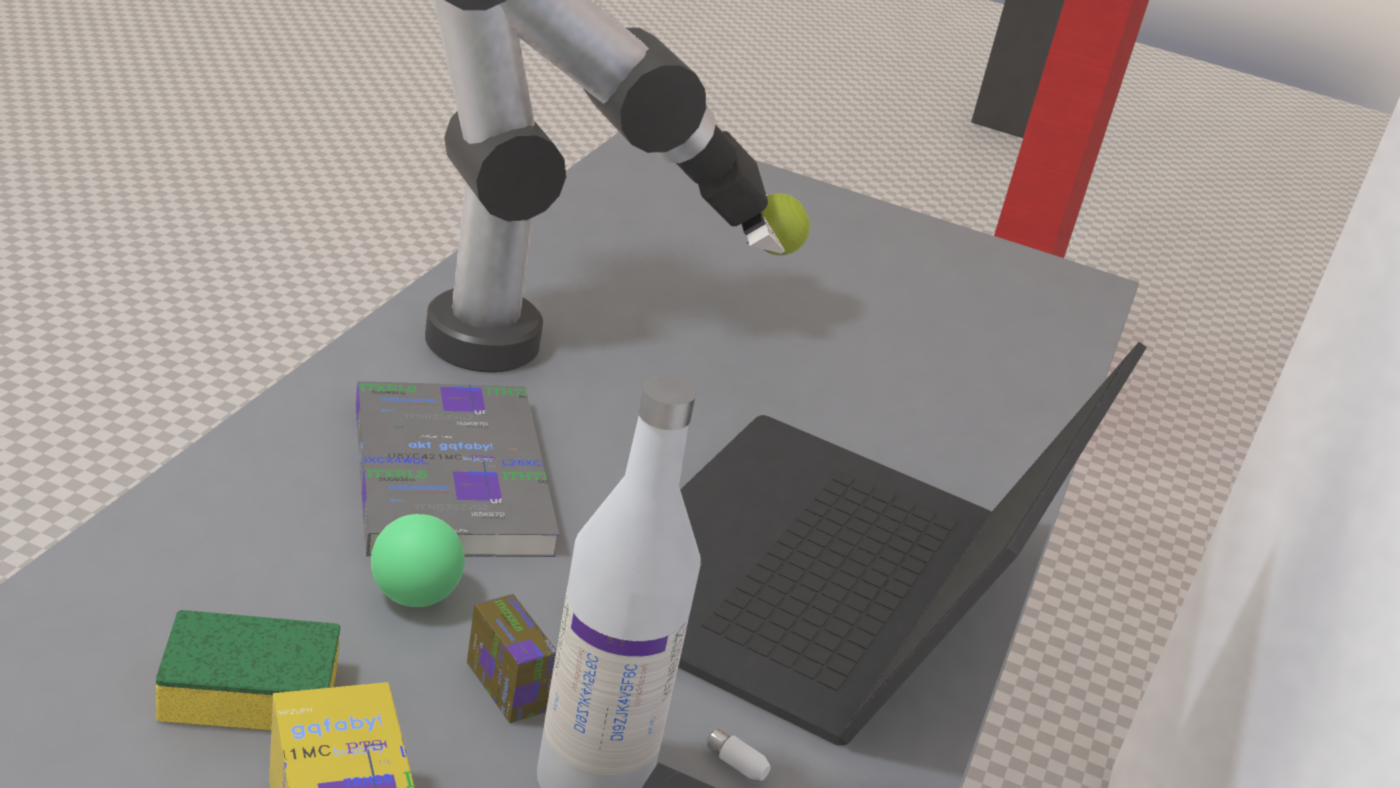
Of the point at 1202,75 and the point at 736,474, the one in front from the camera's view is the point at 736,474.
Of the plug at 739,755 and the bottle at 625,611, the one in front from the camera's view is the bottle.
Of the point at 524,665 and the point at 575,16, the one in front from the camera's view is the point at 524,665.
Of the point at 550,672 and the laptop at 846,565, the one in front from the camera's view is the point at 550,672.
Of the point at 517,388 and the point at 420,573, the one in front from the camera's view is the point at 420,573.
